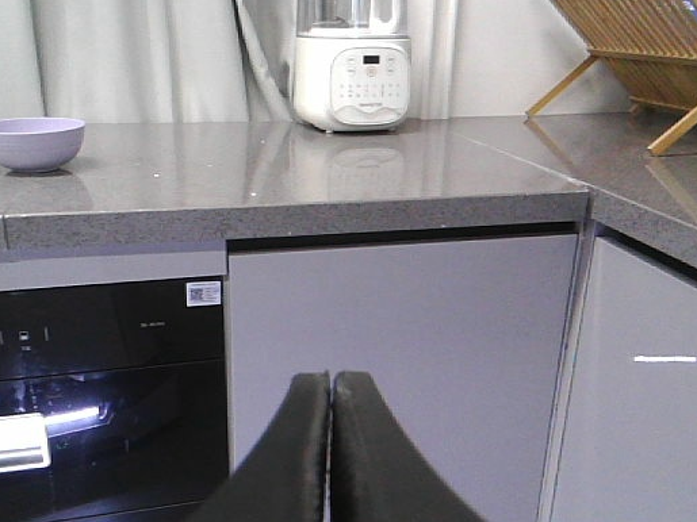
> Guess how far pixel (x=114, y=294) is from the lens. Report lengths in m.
From the lens, pixel (x=114, y=294) is about 0.763 meters away.
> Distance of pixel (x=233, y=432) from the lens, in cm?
In this image, the depth of pixel (x=233, y=432) is roughly 86.2 centimeters.
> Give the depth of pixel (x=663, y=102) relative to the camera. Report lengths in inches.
The camera sees pixel (x=663, y=102) at a depth of 52.6 inches.
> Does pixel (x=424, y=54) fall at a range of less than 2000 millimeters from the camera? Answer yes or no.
yes
